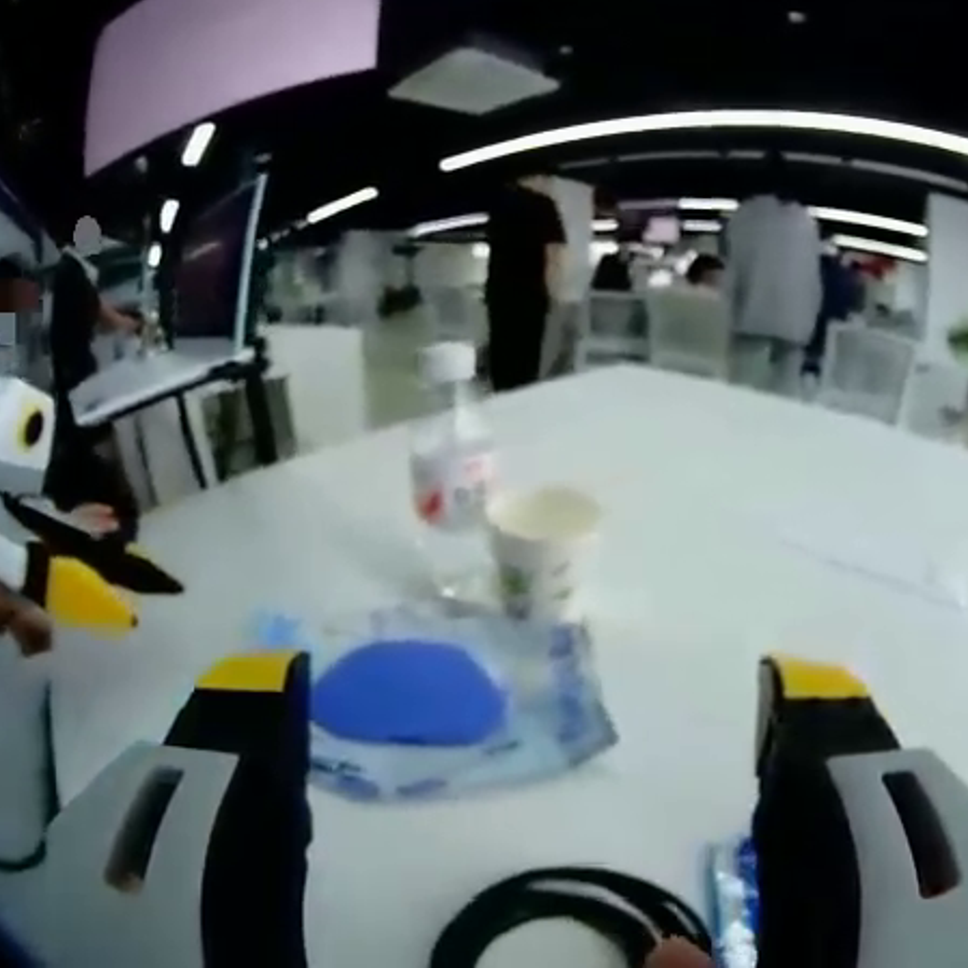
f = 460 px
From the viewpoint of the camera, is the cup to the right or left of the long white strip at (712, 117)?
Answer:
left
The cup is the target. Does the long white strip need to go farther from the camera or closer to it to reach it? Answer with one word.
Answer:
closer
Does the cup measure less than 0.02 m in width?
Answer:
no
